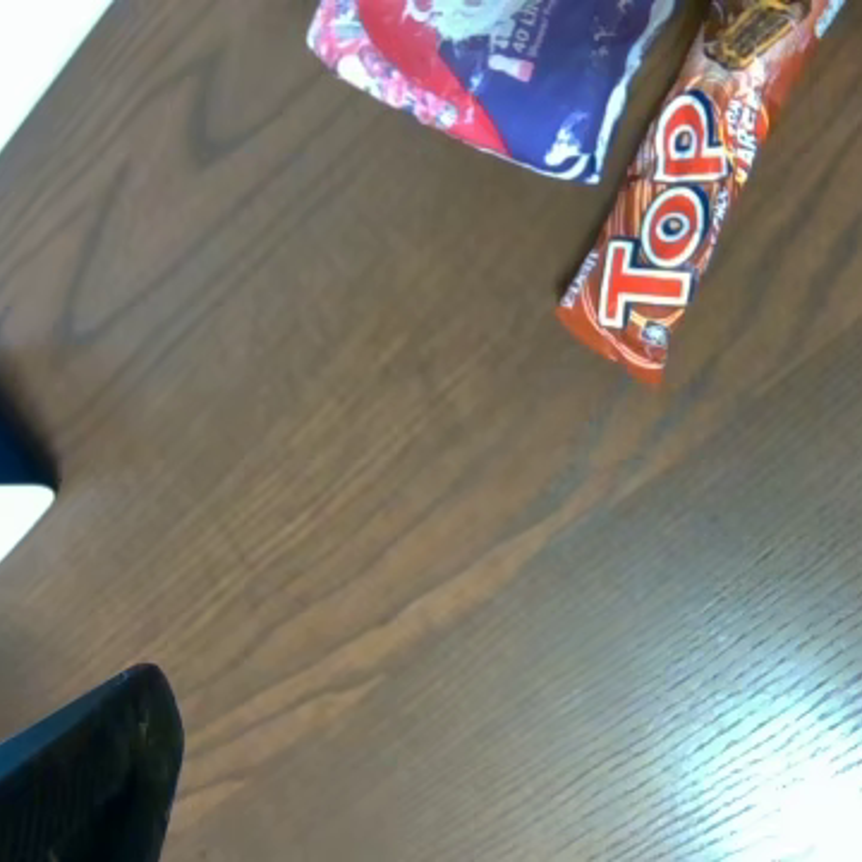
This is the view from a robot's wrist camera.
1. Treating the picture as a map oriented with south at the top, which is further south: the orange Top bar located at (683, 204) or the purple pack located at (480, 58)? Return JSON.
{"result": "the purple pack"}
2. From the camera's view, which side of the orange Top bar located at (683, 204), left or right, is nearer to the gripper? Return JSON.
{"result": "left"}
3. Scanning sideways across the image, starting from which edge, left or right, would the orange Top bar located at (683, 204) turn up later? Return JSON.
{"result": "left"}
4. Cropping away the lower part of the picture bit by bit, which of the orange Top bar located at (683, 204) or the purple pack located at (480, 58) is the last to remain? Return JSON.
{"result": "the purple pack"}
